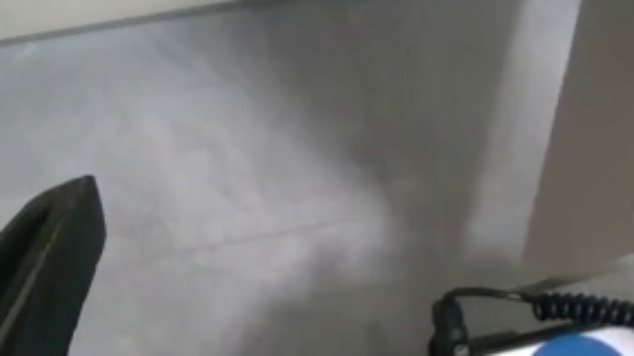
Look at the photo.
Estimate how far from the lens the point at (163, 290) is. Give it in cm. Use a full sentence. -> In this image, the depth of the point at (163, 290) is roughly 75.2 cm.
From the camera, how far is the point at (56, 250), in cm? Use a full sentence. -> The point at (56, 250) lies at roughly 12.1 cm from the camera.
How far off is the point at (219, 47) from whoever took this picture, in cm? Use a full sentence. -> The depth of the point at (219, 47) is 78.3 cm.
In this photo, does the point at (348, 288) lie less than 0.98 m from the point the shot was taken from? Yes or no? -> Yes.
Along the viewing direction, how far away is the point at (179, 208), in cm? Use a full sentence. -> The point at (179, 208) lies at roughly 77.0 cm from the camera.
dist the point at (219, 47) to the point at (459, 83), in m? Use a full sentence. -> The 3D distance between the point at (219, 47) and the point at (459, 83) comes to 0.266 m.
